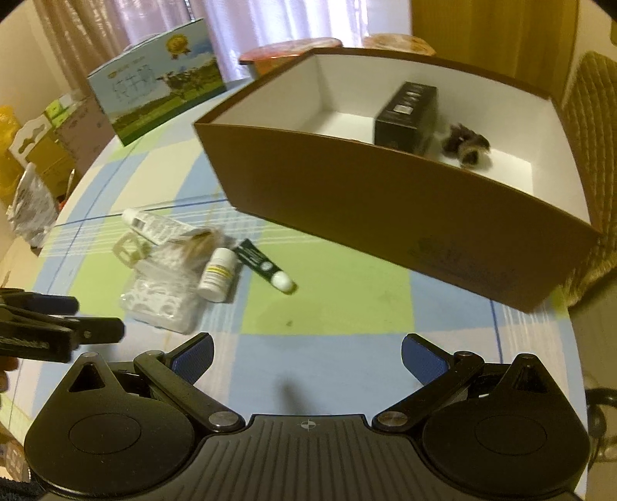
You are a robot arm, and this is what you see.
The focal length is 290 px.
Question: Of two statements, 'the brown cardboard box near <504, 230> is left of the centre' and 'the brown cardboard box near <504, 230> is right of the centre', which is false, the second or the first?
Answer: The first.

Question: If the image is split into two equal columns numbered 0 and 1 from the right, which holds the brown cardboard box near <504, 230>, column 1 or column 0?
Answer: Column 0.

